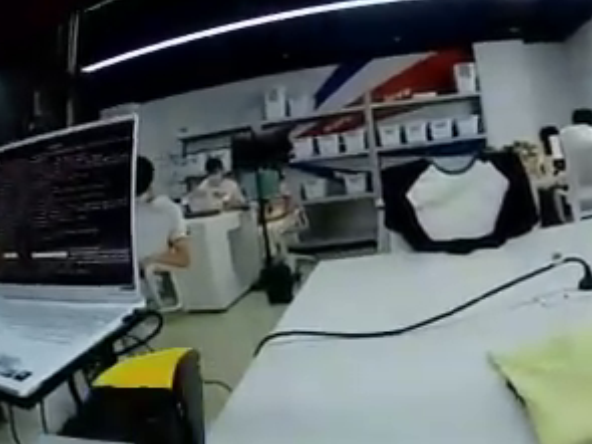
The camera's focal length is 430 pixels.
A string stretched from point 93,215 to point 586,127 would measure 3.039 meters.
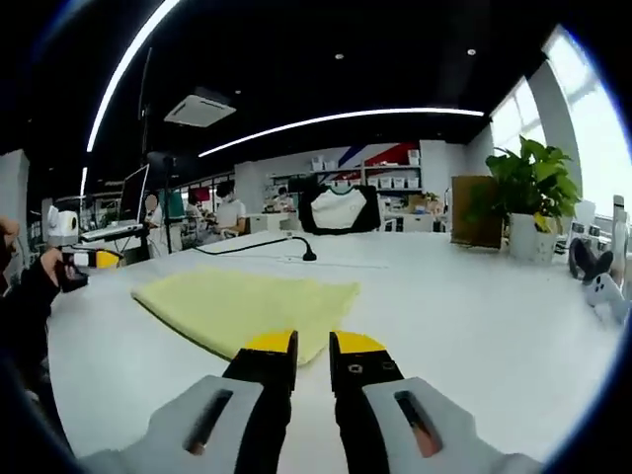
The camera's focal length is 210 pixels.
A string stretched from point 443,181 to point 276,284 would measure 5.051 meters.
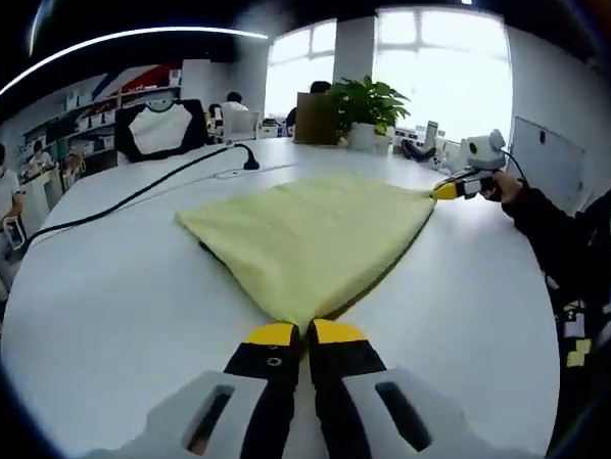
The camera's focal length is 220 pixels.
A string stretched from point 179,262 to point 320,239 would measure 0.135 meters.
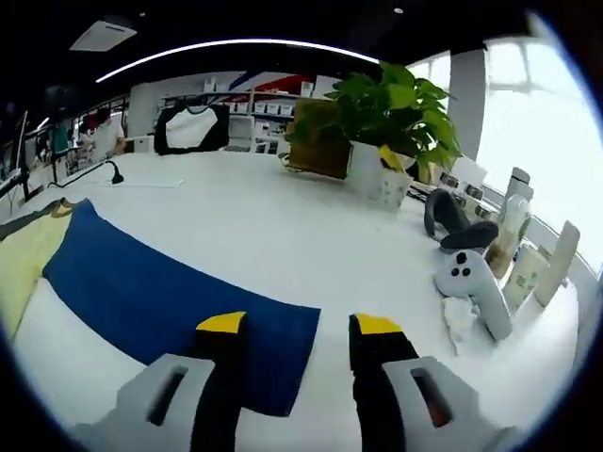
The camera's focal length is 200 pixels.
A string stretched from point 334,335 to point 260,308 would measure 0.060 meters.
